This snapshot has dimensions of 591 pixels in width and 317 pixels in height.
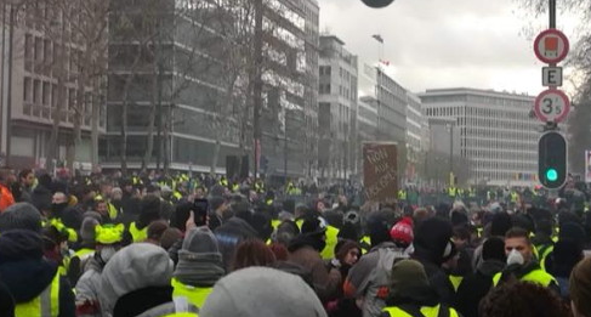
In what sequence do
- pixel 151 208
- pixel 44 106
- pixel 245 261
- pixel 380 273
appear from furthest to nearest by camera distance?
pixel 44 106 > pixel 151 208 > pixel 380 273 > pixel 245 261

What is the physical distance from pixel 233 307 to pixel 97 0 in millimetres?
42739

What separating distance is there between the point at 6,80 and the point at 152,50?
14.3 meters

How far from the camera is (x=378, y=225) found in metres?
9.55

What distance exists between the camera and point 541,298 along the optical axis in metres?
4.43

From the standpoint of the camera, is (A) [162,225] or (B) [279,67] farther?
(B) [279,67]

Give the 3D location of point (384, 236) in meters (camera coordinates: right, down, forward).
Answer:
(0.71, 0.62, 9.51)

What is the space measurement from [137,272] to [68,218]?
9.25m

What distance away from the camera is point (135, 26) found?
56036mm

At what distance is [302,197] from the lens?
115ft

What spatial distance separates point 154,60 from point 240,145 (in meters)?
7.57

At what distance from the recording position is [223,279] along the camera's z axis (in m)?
2.70

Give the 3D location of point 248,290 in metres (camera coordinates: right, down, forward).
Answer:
(-0.10, 0.29, 2.62)

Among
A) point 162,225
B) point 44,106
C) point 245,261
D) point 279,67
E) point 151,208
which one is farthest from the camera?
point 44,106

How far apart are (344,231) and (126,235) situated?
205cm

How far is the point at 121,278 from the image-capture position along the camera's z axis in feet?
14.4

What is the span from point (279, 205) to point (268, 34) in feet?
117

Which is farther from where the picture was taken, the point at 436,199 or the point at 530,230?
the point at 436,199

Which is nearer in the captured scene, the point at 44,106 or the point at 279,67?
the point at 279,67

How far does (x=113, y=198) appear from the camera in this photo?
68.6 ft

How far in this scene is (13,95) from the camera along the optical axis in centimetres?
7120

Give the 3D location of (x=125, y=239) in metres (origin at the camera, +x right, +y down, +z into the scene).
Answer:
(-1.50, 0.72, 10.64)

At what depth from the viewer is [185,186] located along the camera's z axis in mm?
36939
